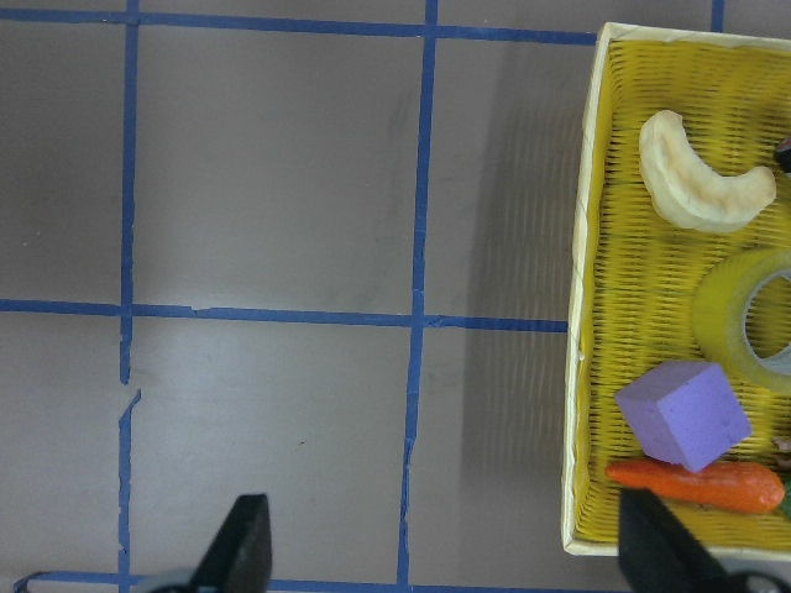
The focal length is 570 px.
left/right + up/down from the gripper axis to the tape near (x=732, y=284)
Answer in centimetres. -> Right by 24.0 centimetres, up by 3.9 centimetres
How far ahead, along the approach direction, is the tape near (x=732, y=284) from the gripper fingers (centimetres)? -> Approximately 28.3 centimetres
